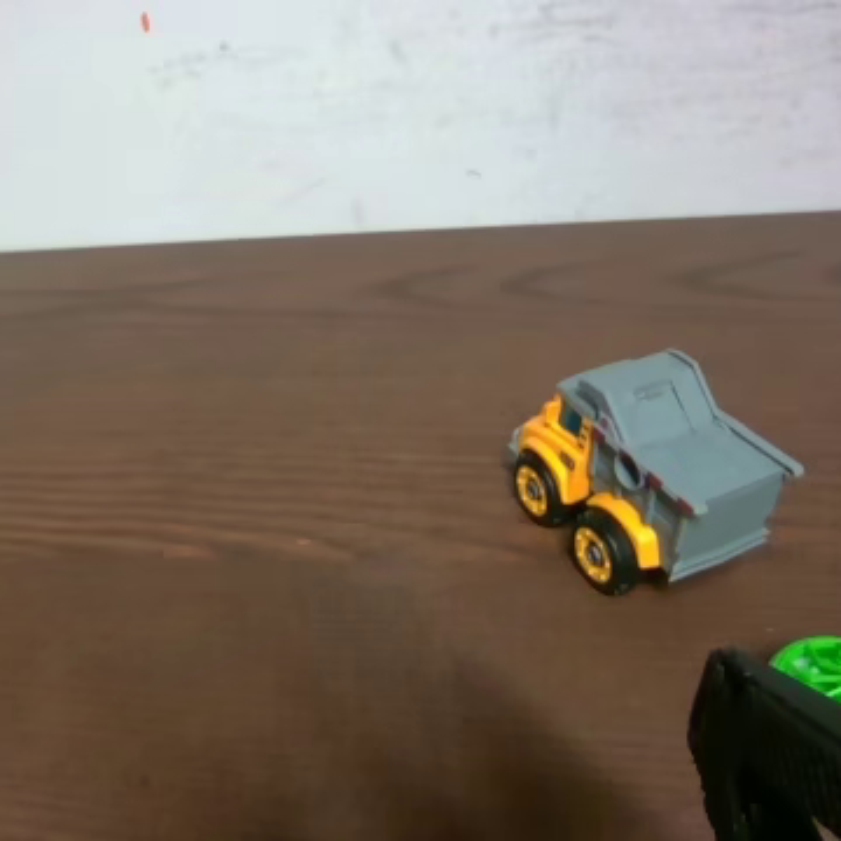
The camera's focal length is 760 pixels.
Give your best guess for how wide the truck is. Give it in metres. Answer in JSON.
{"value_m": 0.089}
Estimate the camera's range to the truck. Give it in metres. Answer in JSON.
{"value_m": 0.267}
